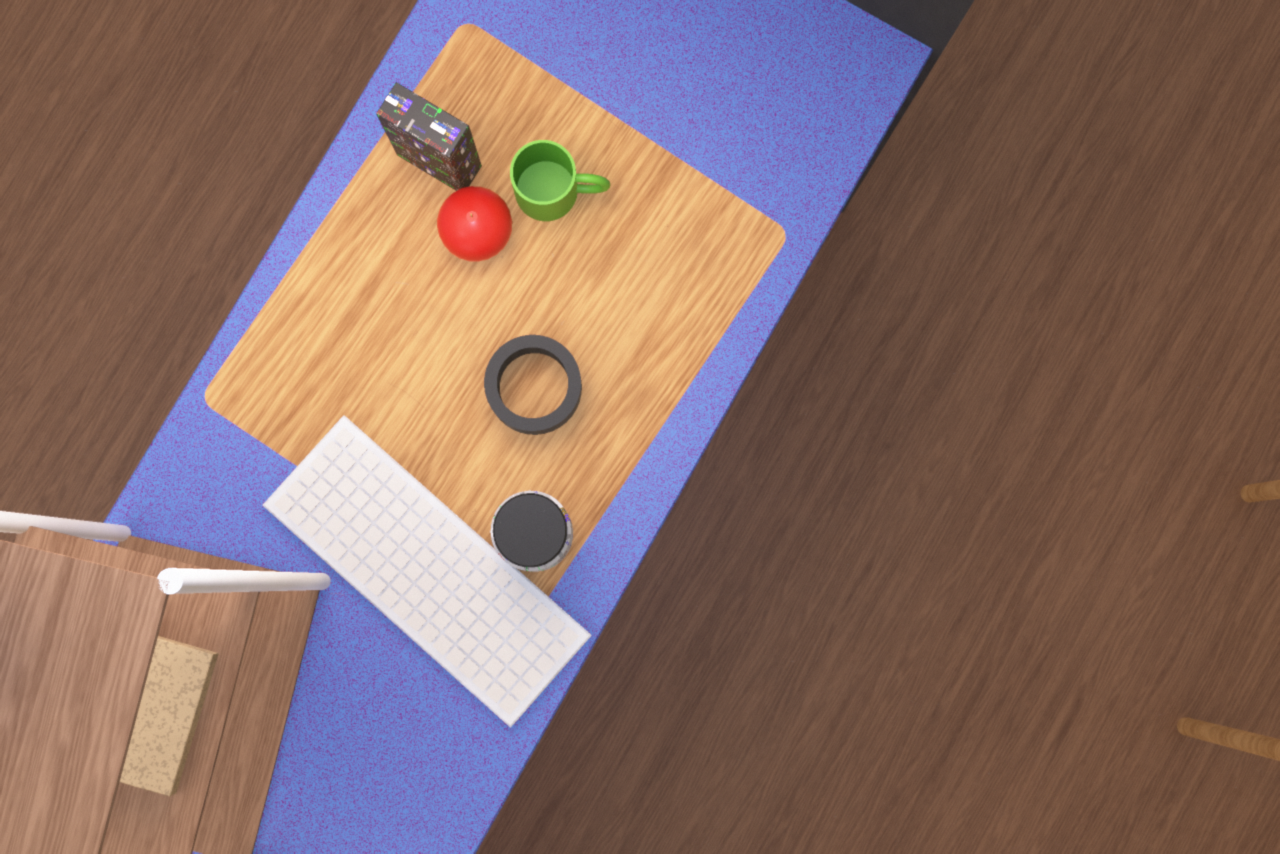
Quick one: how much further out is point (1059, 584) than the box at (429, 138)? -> Point (1059, 584) is farther by 0.96 meters.
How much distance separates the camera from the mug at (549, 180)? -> It's roughly 1.88 meters from the lens.
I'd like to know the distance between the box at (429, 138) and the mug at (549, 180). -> Roughly 0.20 meters.
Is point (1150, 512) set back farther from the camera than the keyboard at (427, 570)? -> Yes
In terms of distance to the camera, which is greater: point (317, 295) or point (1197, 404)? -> Point (1197, 404) is more distant.
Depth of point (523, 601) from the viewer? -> Around 1.82 meters.
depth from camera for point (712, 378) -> Looks like 1.87 meters.
